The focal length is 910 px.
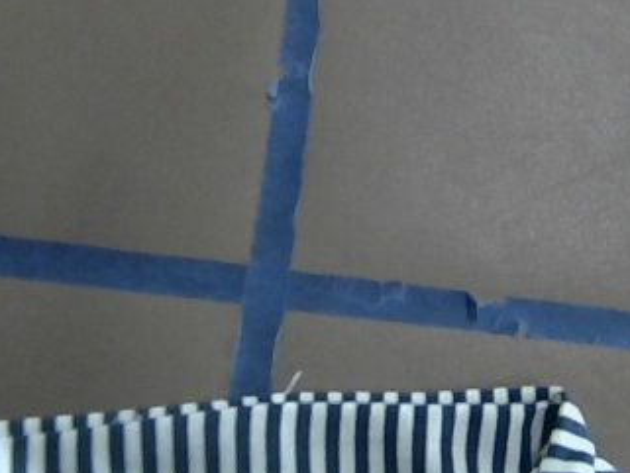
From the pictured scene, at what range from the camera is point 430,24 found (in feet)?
0.827

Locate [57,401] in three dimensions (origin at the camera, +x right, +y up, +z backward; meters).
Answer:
(-0.055, -0.036, -0.203)

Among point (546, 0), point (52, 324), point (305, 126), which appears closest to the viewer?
point (52, 324)

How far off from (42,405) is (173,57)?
0.311 feet

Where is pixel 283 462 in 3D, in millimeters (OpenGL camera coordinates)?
(-7, -49, -199)

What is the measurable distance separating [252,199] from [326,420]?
2.31 inches

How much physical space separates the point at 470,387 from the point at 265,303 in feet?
0.170

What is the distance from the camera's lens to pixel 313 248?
8.73 inches

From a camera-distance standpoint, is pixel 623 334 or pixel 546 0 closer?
pixel 623 334

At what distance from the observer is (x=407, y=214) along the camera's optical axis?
8.94 inches

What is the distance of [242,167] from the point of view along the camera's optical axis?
0.754 ft

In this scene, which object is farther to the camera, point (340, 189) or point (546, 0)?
point (546, 0)

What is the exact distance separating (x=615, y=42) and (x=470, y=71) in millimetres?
45

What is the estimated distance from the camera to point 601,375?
21.2cm

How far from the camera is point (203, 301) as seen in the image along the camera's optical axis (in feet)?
0.705

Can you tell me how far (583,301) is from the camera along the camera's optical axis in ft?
0.720

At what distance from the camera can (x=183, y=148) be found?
23.1 centimetres

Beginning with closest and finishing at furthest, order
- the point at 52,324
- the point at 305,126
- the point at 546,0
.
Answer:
the point at 52,324 < the point at 305,126 < the point at 546,0

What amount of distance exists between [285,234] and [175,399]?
4.7 cm

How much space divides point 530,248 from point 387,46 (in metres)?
0.069

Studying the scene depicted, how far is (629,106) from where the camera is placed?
0.244 m

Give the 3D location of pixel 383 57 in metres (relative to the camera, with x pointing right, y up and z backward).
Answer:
(0.019, 0.049, -0.246)

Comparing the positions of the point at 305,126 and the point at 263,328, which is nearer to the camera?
the point at 263,328
